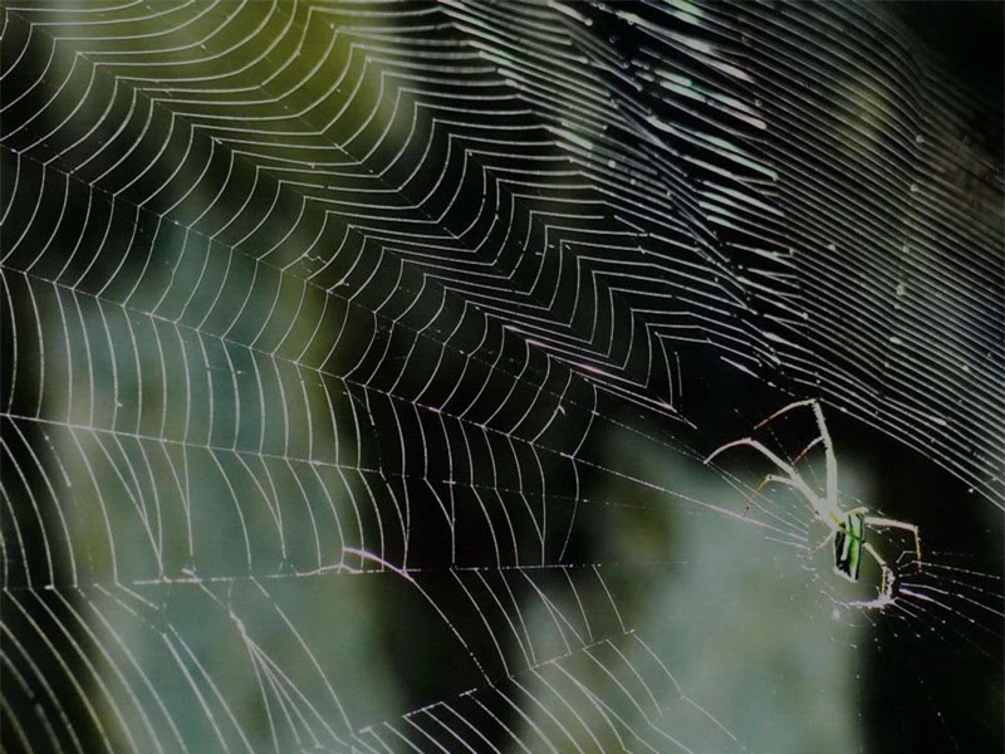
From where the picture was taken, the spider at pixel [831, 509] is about 15.0cm away.
